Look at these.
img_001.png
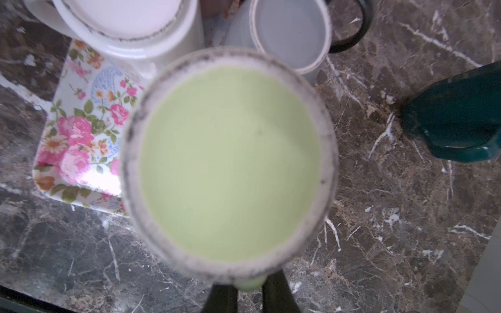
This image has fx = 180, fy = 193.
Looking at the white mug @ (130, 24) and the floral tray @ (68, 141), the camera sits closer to the white mug.
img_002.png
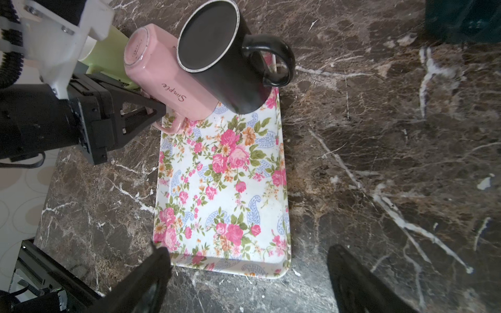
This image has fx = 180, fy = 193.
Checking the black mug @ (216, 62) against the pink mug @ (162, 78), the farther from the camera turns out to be the pink mug.
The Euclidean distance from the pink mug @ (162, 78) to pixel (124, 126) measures 6.9 cm.
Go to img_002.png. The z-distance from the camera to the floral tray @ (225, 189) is 24.4 cm.
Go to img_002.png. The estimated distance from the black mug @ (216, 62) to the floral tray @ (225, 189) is 15.0 cm.
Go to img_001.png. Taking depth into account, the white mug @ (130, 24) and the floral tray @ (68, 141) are 13.8 cm apart.
